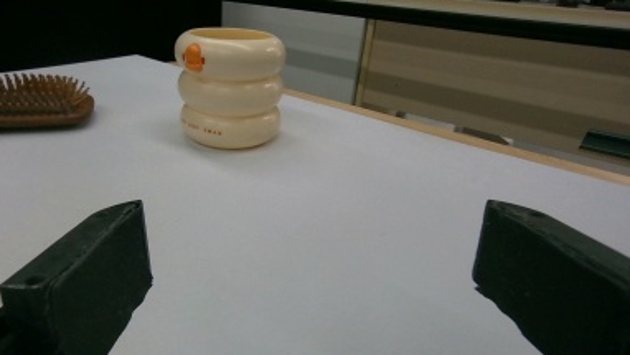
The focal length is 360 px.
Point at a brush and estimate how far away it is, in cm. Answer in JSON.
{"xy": [18, 99], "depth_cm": 36.5}
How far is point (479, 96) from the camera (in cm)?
129.3
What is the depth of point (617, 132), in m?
1.11
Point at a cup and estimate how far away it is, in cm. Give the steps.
Location: (230, 86)
Endpoints: (178, 89), (282, 89)
Size in pixels = 282 - 178 = 104 px
Real size: about 9.7 cm
Distance = focal length * real size / size in pixels = 360 * 9.7 / 104 = 33.6 cm
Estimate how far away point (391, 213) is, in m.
0.27
